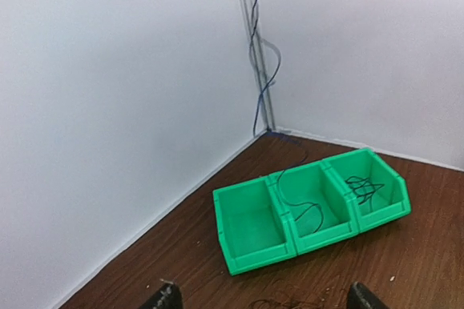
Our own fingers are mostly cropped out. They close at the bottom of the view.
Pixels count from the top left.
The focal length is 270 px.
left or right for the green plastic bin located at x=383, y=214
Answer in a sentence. To line up with the green plastic bin located at x=383, y=214, the gripper must shift right.
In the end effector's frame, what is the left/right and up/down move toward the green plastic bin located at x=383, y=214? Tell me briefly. The gripper should go 0.225 m right and 0.198 m down.
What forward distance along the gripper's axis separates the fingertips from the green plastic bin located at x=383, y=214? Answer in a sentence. Along the tool axis, the green plastic bin located at x=383, y=214 sits beyond the tool tip by 0.317 m.
